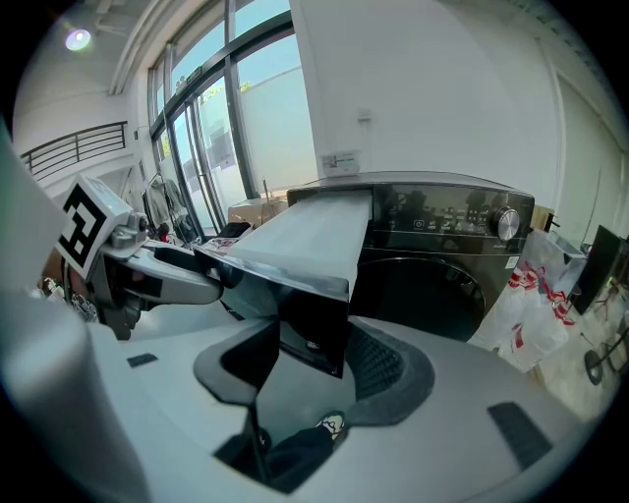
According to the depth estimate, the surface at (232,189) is 68.2 in from the camera.
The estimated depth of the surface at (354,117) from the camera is 31.0 in.
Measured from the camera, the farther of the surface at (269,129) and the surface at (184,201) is the surface at (184,201).
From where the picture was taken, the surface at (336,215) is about 7.8 in away.
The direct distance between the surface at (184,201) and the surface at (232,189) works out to 51.4 in.
